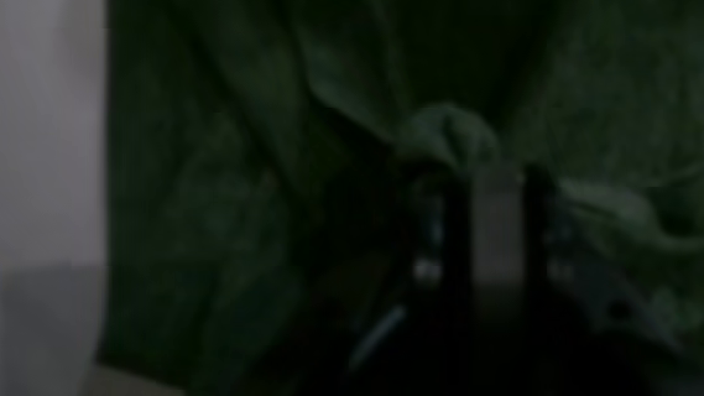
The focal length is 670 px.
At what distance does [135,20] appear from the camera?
0.156 m

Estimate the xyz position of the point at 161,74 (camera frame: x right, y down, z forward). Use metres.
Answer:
(-0.039, -0.026, 0.154)

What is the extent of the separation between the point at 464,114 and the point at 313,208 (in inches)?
1.46

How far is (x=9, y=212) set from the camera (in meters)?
0.168

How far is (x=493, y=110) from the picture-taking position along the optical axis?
0.442 feet

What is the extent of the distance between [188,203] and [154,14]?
0.041 meters

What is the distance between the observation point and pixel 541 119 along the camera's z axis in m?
0.128

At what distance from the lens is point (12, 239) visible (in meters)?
0.169

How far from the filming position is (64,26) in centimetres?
16.1

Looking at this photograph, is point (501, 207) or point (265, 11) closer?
point (501, 207)

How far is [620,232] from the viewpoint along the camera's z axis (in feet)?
0.401

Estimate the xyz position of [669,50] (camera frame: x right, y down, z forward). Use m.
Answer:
(0.063, -0.030, 0.126)

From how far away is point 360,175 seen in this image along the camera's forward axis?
0.460 ft

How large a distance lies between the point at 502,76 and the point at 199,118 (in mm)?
63

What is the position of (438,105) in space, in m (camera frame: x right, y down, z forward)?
(0.018, -0.019, 0.139)

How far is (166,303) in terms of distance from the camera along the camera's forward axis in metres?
0.155

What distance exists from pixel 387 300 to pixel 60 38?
0.362ft

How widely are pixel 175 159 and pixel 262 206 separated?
0.074ft

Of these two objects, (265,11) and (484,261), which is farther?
(265,11)

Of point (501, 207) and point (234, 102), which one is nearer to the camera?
point (501, 207)

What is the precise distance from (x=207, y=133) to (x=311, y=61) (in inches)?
1.07
